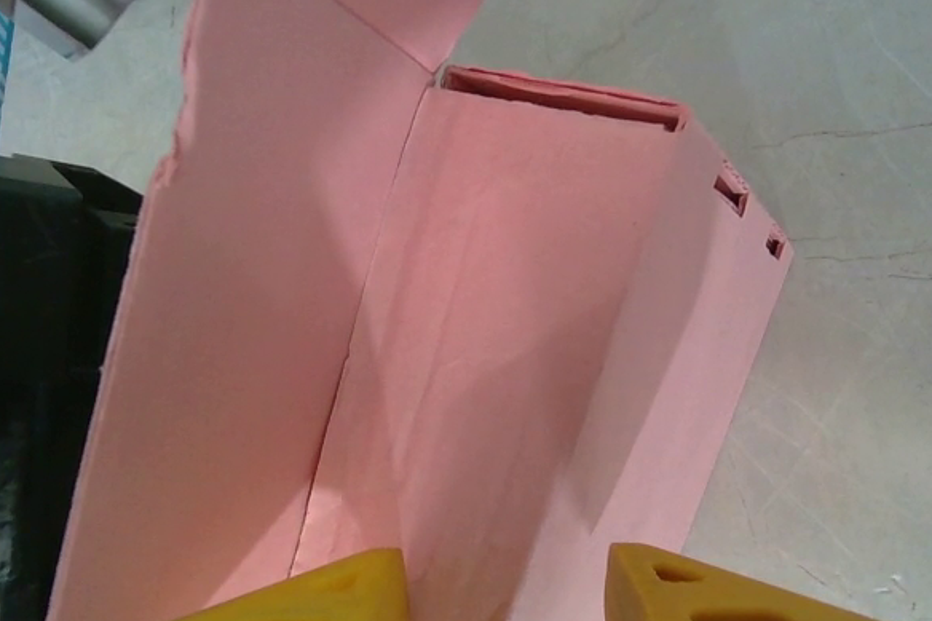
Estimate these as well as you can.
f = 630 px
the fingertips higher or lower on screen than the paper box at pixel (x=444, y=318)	Lower.
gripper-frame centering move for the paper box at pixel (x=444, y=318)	0.9 centimetres left, 3.6 centimetres up.
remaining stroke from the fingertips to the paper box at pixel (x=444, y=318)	1.4 centimetres.
